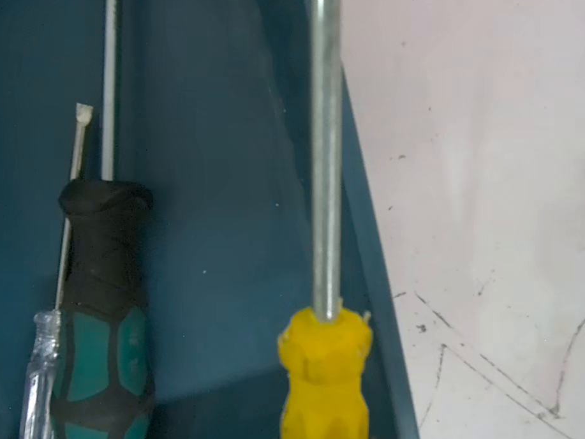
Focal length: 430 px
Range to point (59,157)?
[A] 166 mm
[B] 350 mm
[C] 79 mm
[A]
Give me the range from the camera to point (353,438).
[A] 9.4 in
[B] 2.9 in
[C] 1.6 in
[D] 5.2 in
[B]
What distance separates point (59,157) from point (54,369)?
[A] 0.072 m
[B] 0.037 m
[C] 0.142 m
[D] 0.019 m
[A]
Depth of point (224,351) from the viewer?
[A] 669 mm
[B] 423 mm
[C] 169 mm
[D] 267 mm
[C]
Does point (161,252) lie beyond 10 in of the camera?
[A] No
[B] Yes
[A]
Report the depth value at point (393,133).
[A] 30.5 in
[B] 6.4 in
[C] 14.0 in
[B]
